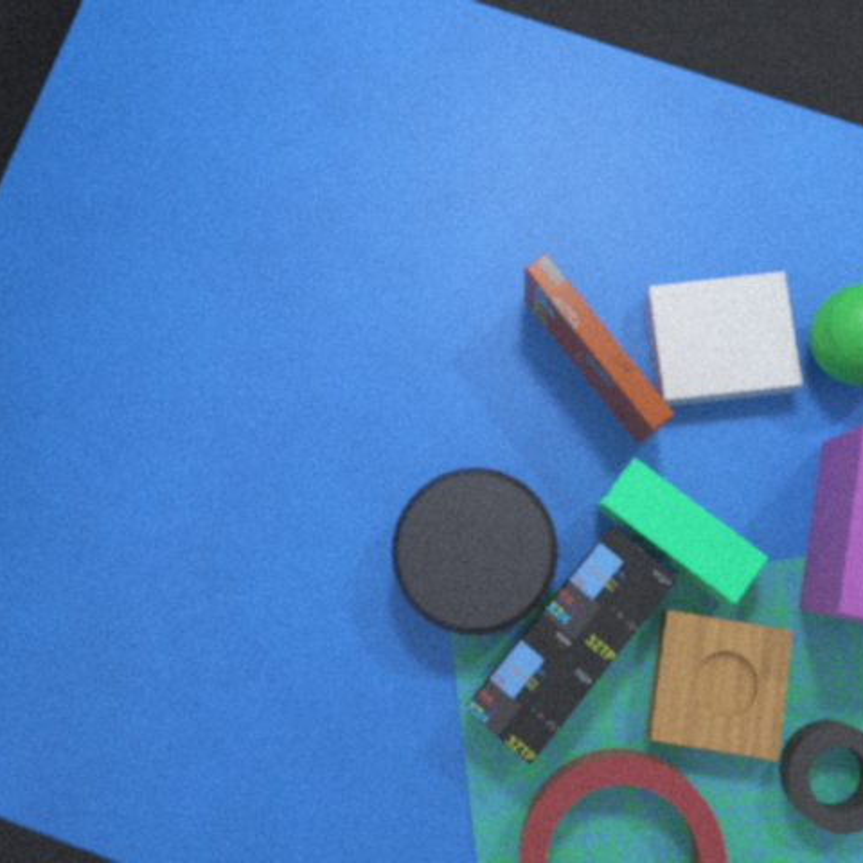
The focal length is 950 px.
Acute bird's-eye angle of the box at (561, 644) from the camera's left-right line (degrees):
50
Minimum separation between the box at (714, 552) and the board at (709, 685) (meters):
0.008
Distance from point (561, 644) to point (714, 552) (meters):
0.090
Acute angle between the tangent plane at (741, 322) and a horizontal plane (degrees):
0
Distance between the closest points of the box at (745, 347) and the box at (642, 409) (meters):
0.009
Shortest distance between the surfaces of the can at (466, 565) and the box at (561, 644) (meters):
0.004
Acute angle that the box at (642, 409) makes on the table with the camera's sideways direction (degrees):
53
